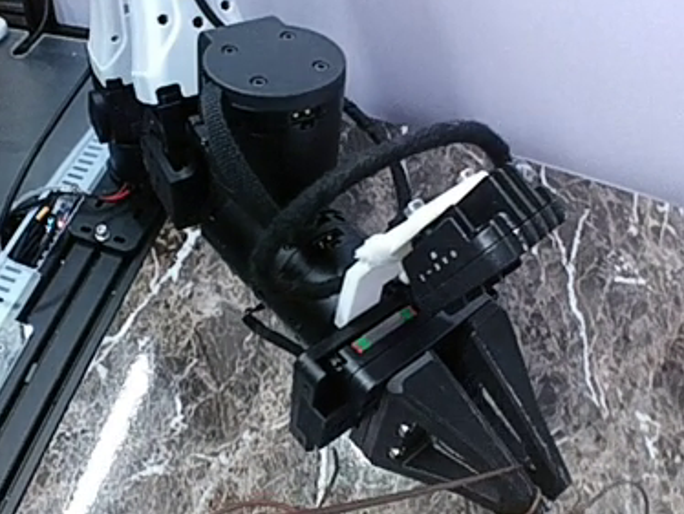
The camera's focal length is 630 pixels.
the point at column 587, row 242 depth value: 24.3 inches
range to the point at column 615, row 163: 28.1 inches
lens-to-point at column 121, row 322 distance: 19.3 inches
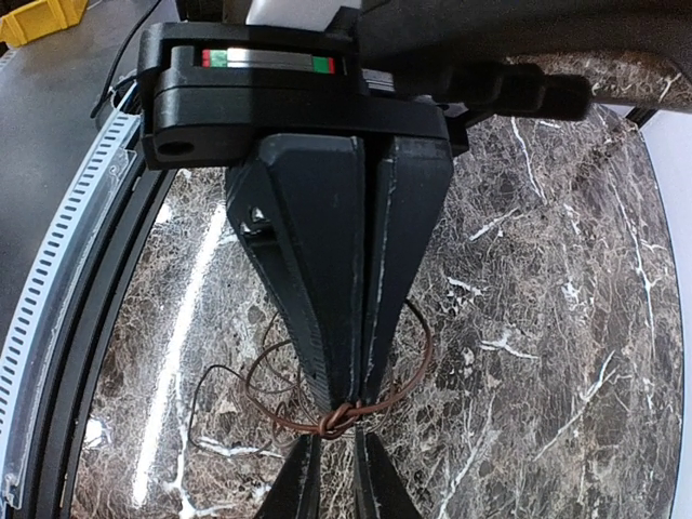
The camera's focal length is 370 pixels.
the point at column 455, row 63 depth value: 1.5 inches
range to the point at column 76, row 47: 16.9 inches
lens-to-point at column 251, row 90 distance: 2.7 inches
